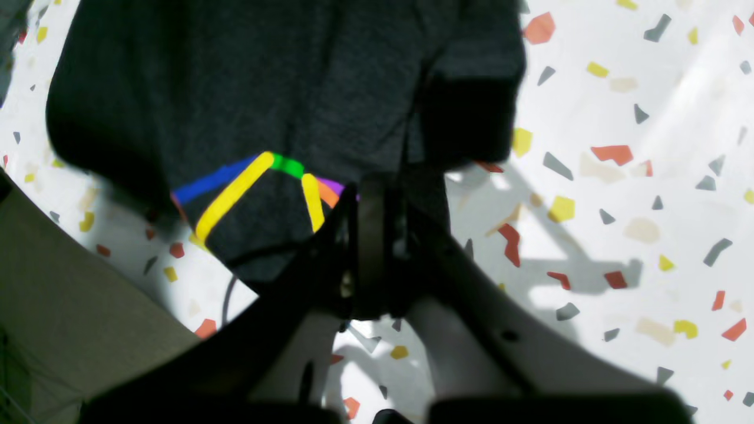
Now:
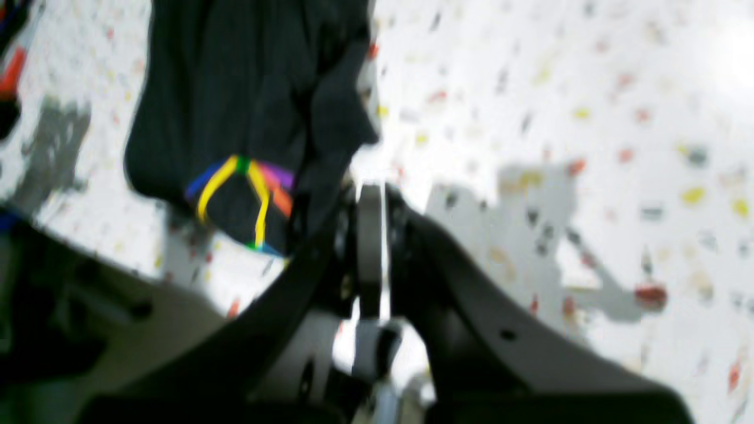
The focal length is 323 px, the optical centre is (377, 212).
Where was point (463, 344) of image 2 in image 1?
on the gripper
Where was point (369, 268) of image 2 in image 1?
moved
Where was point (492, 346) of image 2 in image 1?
on the gripper
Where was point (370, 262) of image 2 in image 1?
moved
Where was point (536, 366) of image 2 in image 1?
on the gripper
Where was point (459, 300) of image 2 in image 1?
on the gripper
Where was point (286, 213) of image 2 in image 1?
hidden
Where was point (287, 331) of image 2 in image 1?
on the gripper
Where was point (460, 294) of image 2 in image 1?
on the gripper
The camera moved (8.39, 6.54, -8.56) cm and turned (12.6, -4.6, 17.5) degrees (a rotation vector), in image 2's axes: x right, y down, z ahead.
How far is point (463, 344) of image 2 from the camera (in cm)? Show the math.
Match in image 1: it moves with the camera, so can't triangulate
Estimated depth ≈ 6.2 cm
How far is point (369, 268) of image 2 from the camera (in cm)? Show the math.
Match in image 1: it moved, so can't triangulate
Estimated depth ≈ 9.3 cm
